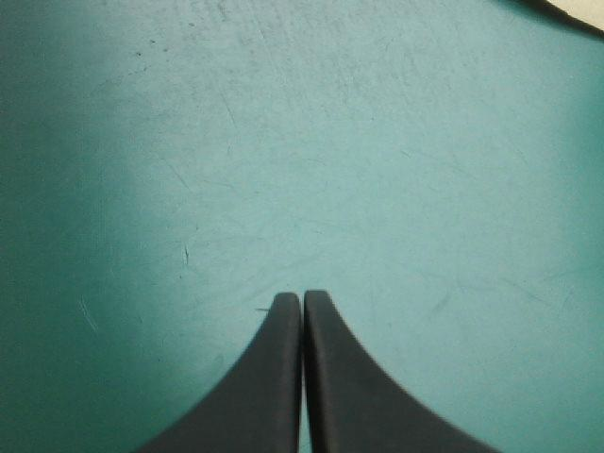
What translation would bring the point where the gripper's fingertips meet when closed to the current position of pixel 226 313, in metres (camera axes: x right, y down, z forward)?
(-0.038, 0.025, 0.118)

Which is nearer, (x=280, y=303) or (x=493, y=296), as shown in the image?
(x=280, y=303)

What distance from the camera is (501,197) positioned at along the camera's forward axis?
293 millimetres

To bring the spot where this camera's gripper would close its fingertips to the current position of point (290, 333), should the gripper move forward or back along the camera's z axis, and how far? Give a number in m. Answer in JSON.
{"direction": "back", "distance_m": 0.026}

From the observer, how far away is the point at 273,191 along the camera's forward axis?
268 millimetres

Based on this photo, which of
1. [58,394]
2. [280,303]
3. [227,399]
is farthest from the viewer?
[58,394]

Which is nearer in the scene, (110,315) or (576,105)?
(110,315)

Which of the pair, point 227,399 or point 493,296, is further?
point 493,296

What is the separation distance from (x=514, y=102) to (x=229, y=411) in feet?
1.043

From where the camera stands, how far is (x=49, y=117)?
0.260 meters

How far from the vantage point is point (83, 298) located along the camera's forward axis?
22.8 centimetres

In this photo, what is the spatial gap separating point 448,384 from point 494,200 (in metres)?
0.115

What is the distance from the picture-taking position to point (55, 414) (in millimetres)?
208

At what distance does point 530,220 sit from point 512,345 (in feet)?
0.261

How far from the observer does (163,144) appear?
0.875ft

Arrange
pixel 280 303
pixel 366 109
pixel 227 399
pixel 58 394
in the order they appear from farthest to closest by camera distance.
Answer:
pixel 366 109, pixel 58 394, pixel 280 303, pixel 227 399

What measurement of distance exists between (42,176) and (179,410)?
138mm

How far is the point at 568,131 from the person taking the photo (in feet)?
1.059

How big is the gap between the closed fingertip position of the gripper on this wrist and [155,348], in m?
0.133

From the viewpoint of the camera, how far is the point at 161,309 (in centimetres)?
23.3

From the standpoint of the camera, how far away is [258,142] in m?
0.278

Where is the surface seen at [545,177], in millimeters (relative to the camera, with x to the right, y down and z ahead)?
(159, -16, 304)

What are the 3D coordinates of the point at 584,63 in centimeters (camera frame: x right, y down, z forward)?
(21.3, -10.4, 35.2)

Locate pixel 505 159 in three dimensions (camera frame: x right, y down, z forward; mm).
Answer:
(134, -28, 304)

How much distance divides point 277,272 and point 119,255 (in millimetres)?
82

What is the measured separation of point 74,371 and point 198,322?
0.059m

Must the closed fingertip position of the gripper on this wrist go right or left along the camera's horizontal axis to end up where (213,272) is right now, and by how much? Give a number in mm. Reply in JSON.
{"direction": "left", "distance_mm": 46}
